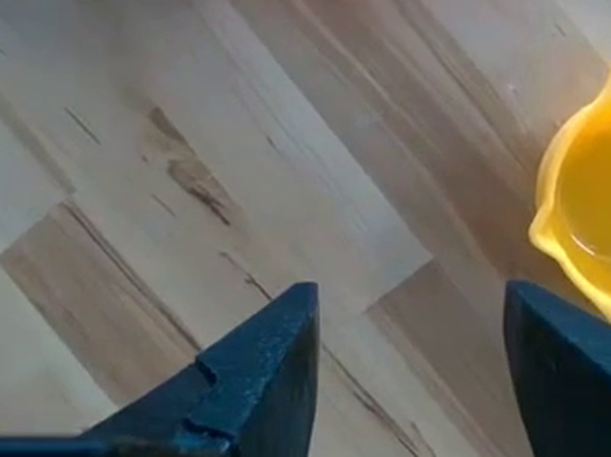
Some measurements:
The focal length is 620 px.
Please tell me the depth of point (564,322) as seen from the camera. Roughly 3.3 in.
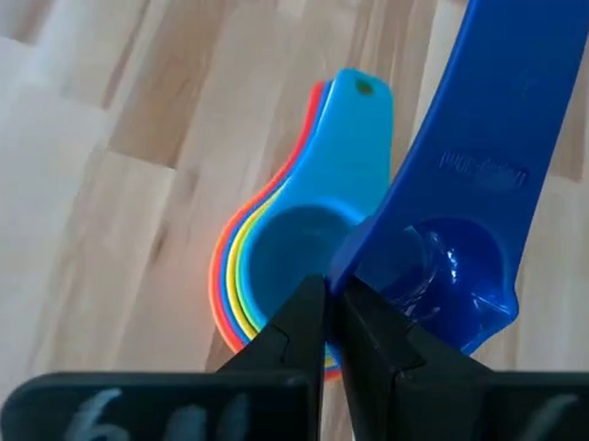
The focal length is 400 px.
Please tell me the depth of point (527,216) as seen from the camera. Roughly 3.9 in.
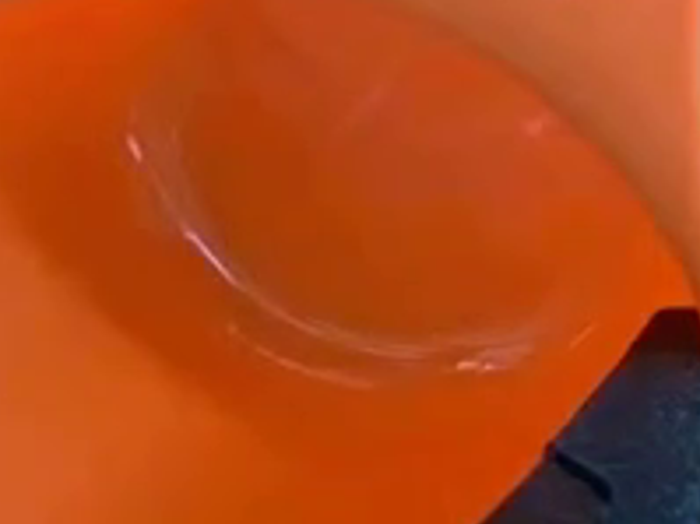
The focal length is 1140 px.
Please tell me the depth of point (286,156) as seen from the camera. Roughly 5.5 in.
